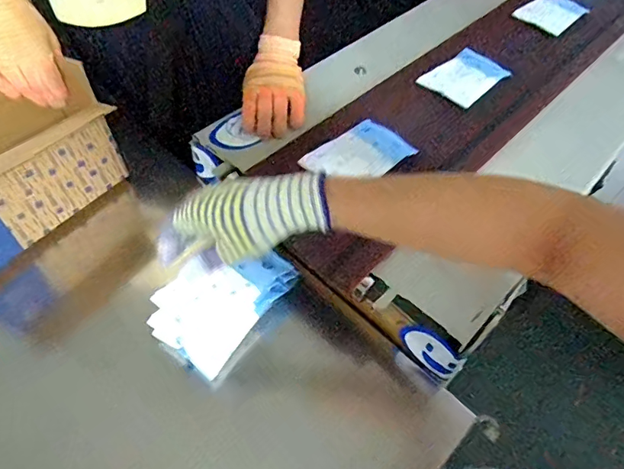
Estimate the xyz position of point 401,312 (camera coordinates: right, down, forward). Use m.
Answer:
(0.099, 0.086, 0.533)

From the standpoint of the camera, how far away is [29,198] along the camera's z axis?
56.7cm

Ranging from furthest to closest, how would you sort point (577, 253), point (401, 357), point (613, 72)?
point (613, 72)
point (401, 357)
point (577, 253)

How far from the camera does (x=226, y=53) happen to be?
26.54 inches

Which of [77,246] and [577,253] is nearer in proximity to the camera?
[577,253]

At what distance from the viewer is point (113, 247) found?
2.237 ft

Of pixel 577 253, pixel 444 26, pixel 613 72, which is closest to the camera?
pixel 577 253

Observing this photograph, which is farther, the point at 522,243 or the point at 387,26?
the point at 387,26

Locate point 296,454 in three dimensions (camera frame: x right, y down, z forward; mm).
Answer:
(-21, 301, 662)

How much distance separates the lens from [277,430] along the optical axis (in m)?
0.67

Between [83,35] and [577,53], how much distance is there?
84.4cm

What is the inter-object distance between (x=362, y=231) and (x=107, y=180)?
0.40 metres

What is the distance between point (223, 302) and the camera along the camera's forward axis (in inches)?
20.34

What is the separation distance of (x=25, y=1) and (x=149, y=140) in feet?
0.70

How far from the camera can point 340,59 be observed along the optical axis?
1109mm

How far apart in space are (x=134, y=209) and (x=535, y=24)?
2.388 feet

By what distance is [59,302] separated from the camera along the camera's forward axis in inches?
25.12

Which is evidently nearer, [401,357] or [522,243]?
[522,243]

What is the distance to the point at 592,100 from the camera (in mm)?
1316

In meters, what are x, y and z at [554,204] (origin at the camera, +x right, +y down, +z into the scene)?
(0.178, -0.022, 0.355)

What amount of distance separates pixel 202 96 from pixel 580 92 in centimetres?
106.9

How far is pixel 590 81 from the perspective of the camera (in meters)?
1.26

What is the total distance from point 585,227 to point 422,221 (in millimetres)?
114
